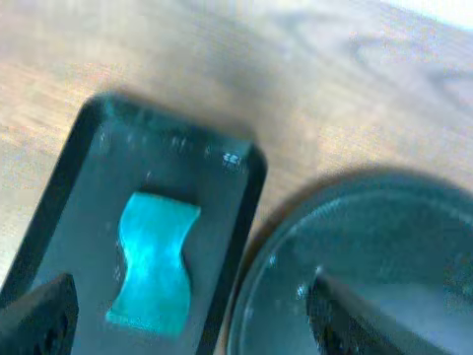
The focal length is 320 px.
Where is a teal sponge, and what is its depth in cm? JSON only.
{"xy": [157, 258], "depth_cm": 28.9}
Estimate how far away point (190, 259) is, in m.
0.319
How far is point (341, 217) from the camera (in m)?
0.339
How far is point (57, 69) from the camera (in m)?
0.350
